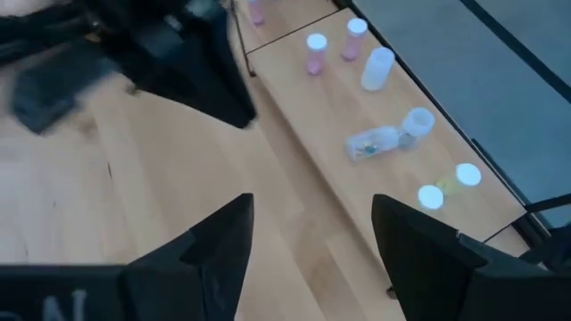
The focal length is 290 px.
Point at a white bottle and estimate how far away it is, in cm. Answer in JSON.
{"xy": [381, 58], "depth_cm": 37.8}
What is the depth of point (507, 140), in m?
1.38
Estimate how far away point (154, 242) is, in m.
0.41
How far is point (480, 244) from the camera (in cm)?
6.7
